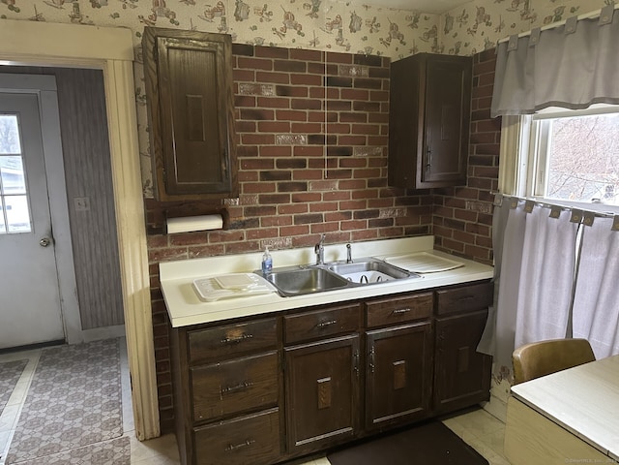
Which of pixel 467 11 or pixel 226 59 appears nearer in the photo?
pixel 226 59

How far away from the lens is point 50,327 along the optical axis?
3523 millimetres

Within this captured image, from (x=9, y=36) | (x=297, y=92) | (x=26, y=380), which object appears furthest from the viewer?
(x=26, y=380)

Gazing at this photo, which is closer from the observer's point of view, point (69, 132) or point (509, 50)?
point (509, 50)

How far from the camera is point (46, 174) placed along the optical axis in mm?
3342

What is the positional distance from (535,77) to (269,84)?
133cm

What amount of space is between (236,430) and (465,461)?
1159mm

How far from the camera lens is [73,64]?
6.97 feet

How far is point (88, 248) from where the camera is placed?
3.55 metres

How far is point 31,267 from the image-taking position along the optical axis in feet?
11.1

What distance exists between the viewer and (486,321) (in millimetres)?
2533

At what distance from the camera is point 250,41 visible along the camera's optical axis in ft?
7.70

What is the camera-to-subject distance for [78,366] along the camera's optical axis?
3.23m

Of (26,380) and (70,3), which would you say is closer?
(70,3)

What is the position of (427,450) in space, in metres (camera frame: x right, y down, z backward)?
(0.61, 1.13, -2.30)

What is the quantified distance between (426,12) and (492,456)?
2.54m

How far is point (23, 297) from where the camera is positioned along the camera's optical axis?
3406 millimetres

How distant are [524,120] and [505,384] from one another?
1.47m

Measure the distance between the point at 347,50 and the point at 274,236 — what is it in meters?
1.16

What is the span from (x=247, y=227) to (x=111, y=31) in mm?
1157

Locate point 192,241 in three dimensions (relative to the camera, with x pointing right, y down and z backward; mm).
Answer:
(-628, 50, -2389)

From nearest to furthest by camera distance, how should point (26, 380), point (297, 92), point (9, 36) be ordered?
1. point (9, 36)
2. point (297, 92)
3. point (26, 380)

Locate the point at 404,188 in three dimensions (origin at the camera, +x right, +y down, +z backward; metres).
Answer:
(0.59, -0.27, -2.74)
